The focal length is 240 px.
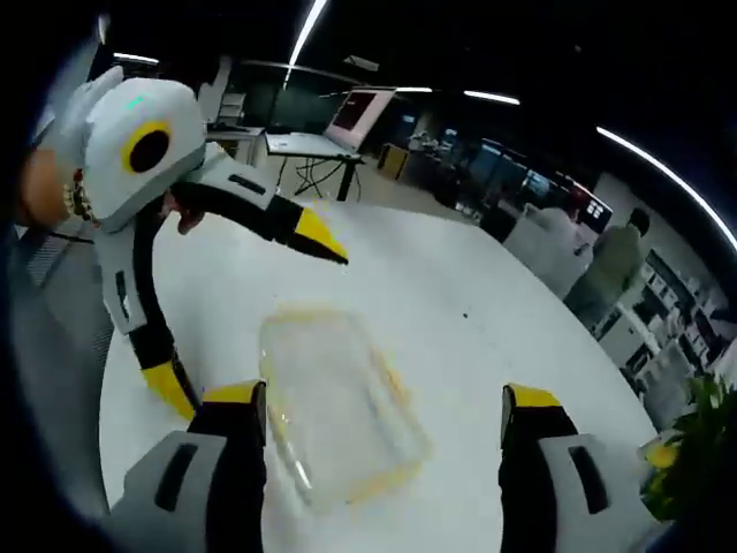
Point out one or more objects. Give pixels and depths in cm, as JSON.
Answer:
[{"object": "white bench", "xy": [461, 301], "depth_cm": 48.8}]

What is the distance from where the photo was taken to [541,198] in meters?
3.775

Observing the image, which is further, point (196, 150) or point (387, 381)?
point (387, 381)

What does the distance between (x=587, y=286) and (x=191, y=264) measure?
2456mm

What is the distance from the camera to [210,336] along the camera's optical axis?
237 mm

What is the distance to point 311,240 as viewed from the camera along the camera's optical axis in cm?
15.8

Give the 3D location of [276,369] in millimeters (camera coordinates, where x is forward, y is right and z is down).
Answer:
(244, -113, 99)

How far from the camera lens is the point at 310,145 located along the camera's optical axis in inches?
25.19

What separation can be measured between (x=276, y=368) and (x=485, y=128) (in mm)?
5587

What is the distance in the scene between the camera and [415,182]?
4.986 m

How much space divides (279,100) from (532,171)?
17.574ft

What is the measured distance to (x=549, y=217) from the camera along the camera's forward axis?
164.2 cm

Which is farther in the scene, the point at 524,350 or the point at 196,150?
the point at 524,350

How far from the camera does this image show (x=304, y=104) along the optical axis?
4.008 m

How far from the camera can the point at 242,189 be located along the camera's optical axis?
0.131 meters

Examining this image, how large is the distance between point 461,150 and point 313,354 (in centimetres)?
546.8

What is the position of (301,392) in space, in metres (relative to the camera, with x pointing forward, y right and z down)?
(0.233, -0.083, 0.120)

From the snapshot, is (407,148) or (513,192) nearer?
(513,192)
